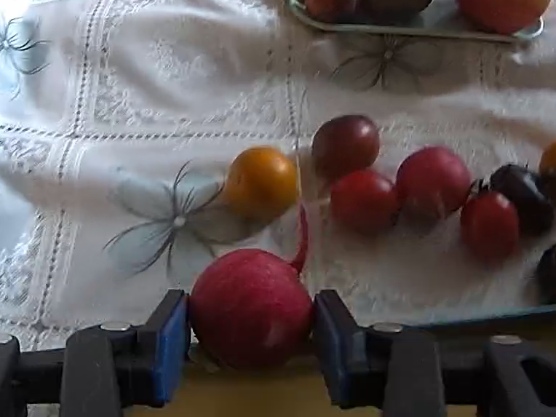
1. From the camera's view, which way should the dark wrinkled fruit seen at [514, 183] be slid if it is meant to get closer to the small orange fruit seen at [259, 189] sideways: left or right?
Left.
2. Suppose wrapping paper unrolled sideways across the frame reached the dark wrinkled fruit seen at [514, 183] first and the small orange fruit seen at [259, 189] second. Which edge, left or right, did it start at?
Right.
